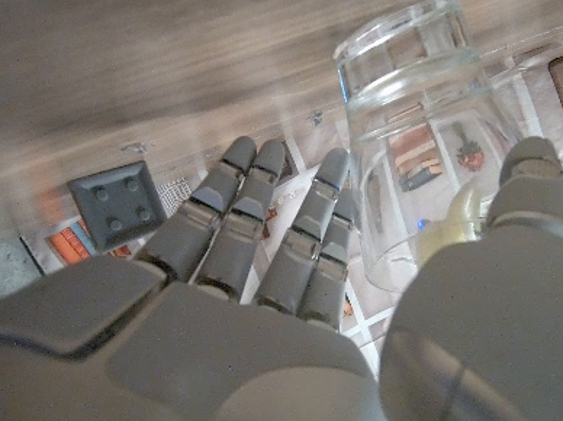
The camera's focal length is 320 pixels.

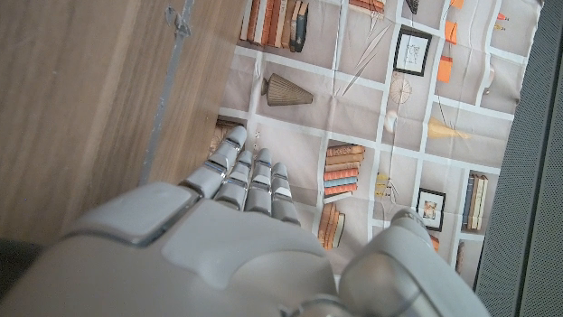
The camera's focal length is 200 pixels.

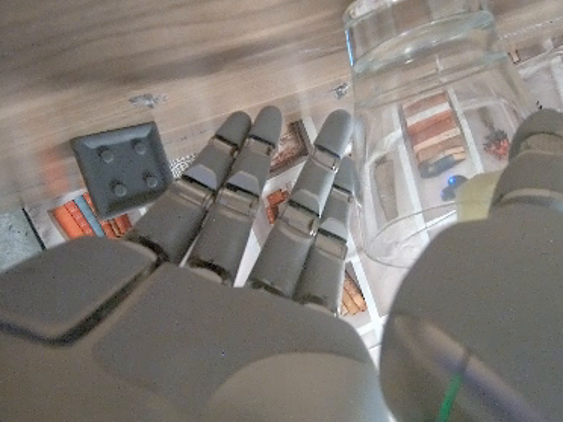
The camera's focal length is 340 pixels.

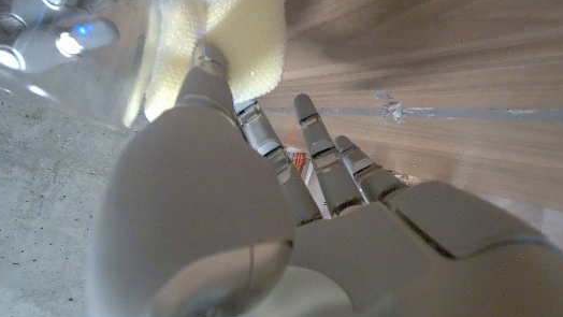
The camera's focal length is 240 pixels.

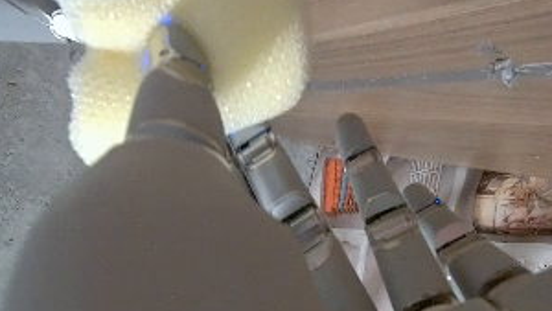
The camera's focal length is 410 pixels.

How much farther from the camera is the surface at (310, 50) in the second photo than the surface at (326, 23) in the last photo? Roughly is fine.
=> 18 cm
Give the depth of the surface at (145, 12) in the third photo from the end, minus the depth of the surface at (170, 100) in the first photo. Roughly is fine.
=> -4 cm
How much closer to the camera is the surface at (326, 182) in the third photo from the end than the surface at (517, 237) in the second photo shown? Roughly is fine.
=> 88 cm
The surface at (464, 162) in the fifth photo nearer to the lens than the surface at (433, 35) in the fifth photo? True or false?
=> false
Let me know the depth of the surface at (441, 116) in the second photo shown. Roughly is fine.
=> 58 cm
